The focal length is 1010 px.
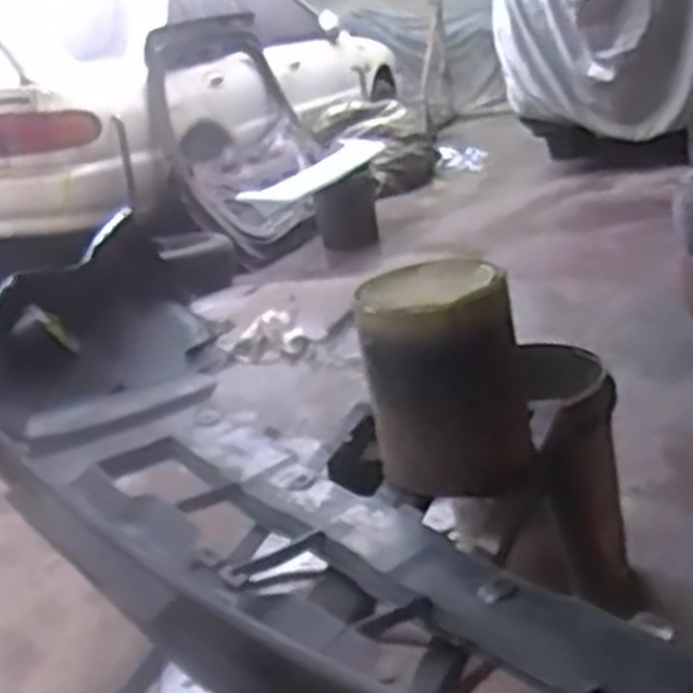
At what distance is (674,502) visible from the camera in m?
1.866

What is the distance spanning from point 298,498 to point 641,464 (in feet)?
3.678

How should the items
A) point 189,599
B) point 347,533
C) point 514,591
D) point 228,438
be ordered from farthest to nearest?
1. point 228,438
2. point 347,533
3. point 514,591
4. point 189,599

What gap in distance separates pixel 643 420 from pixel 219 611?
160.0cm

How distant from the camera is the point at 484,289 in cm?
101.6

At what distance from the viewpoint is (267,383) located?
2.691 meters

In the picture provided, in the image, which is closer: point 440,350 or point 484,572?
point 484,572

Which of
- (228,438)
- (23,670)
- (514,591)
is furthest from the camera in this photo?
(23,670)

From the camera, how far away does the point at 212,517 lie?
1015mm

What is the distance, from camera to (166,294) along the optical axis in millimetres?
1641

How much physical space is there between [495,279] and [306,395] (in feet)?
5.557

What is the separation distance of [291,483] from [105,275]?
2.204 ft

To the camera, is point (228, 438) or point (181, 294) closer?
point (228, 438)

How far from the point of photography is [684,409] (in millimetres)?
2106

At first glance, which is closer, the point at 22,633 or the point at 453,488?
the point at 453,488

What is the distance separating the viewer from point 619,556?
1.551 metres

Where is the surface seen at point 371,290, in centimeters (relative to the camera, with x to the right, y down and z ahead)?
(2.5, -5.9, 105.7)

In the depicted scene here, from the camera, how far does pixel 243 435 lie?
49.24 inches

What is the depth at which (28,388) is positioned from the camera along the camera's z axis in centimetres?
131.8

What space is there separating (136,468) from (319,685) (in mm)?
615

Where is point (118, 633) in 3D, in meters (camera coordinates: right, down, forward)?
(-0.379, 0.474, 1.687)

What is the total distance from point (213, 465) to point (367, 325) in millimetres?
279

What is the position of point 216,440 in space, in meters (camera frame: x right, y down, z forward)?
(-0.159, 0.114, 1.234)
